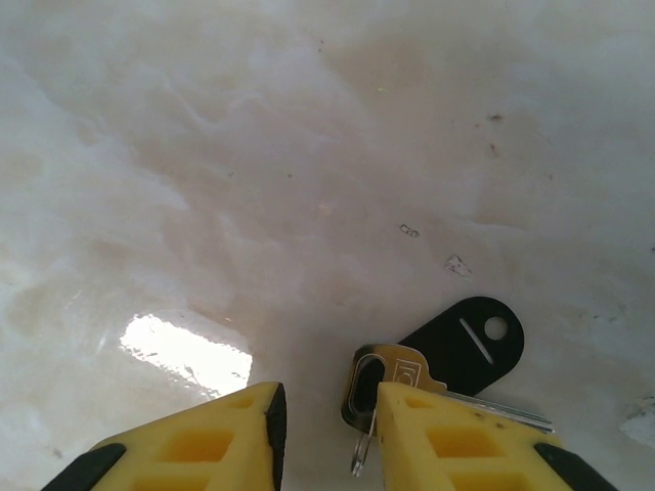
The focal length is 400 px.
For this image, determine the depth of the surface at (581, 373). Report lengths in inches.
4.0 inches.
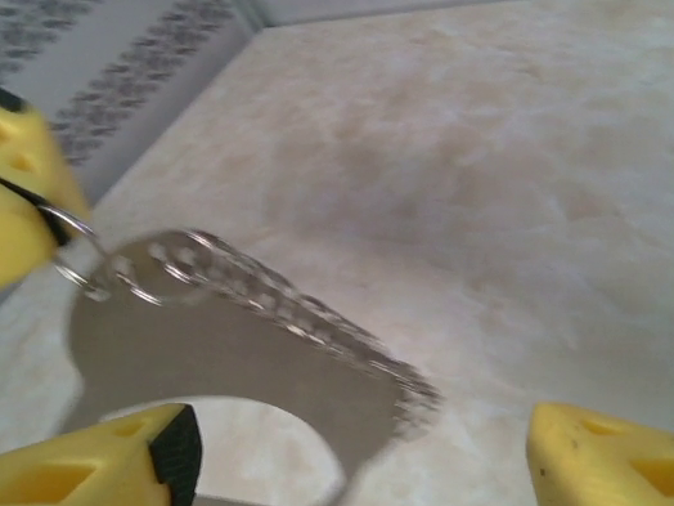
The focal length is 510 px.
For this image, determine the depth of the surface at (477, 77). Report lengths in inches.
18.1 inches.
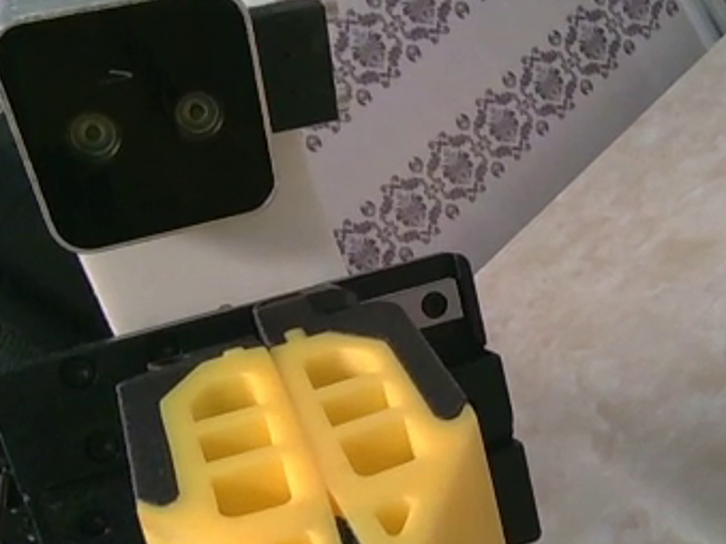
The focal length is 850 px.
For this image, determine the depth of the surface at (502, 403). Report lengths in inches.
7.4 inches.
